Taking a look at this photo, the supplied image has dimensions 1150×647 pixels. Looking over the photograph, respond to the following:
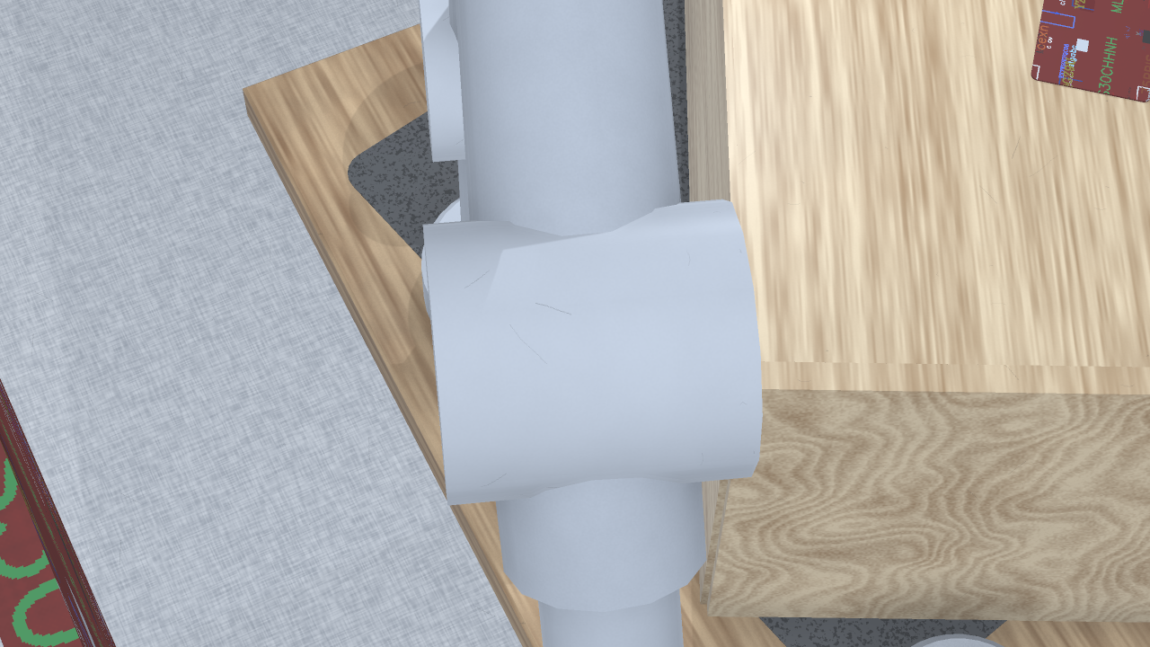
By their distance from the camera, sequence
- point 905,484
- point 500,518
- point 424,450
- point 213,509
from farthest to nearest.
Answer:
point 213,509 > point 424,450 > point 905,484 > point 500,518

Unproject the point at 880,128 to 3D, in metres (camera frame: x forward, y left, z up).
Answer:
(0.929, -0.136, 0.087)

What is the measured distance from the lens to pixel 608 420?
22.56 inches

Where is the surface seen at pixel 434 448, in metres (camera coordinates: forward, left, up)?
(1.099, 0.074, -0.066)

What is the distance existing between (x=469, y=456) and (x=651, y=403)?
5.2 centimetres

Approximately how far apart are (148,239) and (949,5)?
123.3cm

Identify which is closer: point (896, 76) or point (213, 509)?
point (896, 76)

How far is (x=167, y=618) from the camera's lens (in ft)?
6.025

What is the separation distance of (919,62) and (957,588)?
0.259m

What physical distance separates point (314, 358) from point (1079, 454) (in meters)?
1.172

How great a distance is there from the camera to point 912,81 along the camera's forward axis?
0.943 meters

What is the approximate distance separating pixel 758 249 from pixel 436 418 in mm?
276

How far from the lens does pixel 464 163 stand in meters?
1.023

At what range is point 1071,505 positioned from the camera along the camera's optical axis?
94.3 cm

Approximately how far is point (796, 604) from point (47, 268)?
1.185m

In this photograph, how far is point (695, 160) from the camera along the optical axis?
1.137m

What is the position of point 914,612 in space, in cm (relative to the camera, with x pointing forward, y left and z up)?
(104.5, -17.0, -14.4)

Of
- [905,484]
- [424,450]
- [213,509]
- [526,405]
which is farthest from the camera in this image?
[213,509]

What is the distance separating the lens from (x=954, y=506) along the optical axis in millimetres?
945

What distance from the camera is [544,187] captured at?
1.937 feet

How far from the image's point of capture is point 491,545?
107.0 cm

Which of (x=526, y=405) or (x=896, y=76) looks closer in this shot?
(x=526, y=405)
